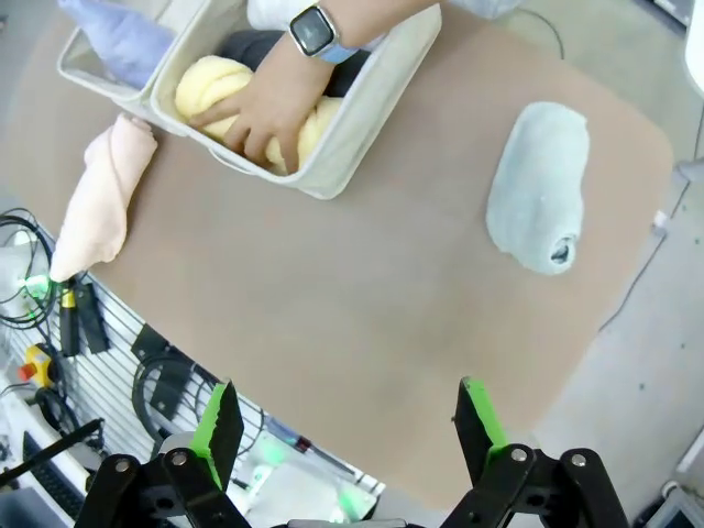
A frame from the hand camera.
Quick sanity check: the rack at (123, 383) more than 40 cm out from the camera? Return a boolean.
True
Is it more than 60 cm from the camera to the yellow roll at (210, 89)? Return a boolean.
False
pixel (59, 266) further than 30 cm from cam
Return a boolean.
True
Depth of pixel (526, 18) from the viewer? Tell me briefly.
121.9 cm.
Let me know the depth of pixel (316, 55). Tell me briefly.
Around 29.7 cm.
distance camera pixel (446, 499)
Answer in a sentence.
It's 47.5 cm away.
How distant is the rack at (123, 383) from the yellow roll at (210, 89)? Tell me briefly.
Roughly 64.6 cm in a straight line.
